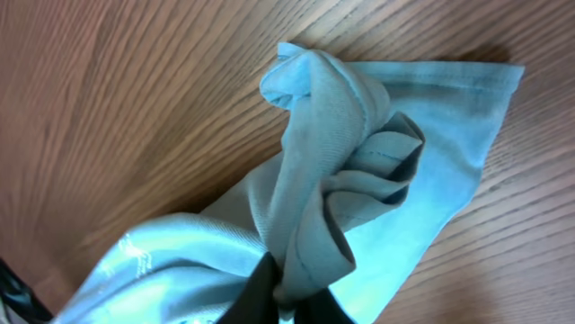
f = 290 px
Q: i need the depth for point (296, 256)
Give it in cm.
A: Around 8.2 cm
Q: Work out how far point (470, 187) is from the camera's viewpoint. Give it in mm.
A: Around 198 mm
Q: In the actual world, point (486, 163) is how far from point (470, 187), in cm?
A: Around 2.0 cm
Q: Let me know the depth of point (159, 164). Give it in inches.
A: Around 11.7 in
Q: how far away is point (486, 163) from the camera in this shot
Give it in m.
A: Around 0.198 m
